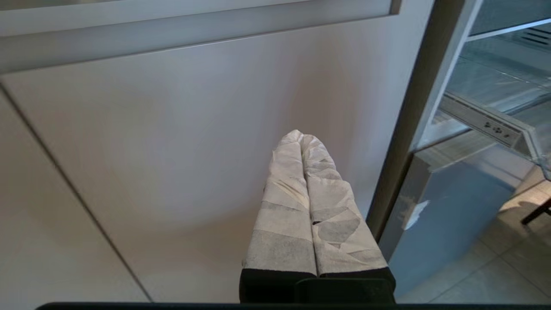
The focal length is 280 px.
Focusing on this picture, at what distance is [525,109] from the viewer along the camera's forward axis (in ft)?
2.431

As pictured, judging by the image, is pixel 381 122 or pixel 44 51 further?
pixel 381 122

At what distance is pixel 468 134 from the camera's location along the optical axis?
653 mm

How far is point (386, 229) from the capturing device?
0.759 m

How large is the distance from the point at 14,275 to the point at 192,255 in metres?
0.237

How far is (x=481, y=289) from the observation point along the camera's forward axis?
3.879 ft

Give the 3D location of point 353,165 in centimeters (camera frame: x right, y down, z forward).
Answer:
(16.0, 1.9, 57.7)

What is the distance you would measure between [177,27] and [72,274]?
378mm

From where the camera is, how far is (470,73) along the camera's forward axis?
602 mm

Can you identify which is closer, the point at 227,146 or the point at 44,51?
the point at 44,51

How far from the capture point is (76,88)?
272 millimetres

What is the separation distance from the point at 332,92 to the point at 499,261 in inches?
54.96

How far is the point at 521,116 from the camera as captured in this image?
71.4cm

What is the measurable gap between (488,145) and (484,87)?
0.454ft

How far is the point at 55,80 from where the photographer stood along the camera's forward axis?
26.0cm

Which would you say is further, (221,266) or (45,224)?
(221,266)

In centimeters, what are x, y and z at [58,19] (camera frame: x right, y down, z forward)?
(-18.1, -11.4, 23.7)

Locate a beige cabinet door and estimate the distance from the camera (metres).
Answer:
(172, 141), 0.353 metres
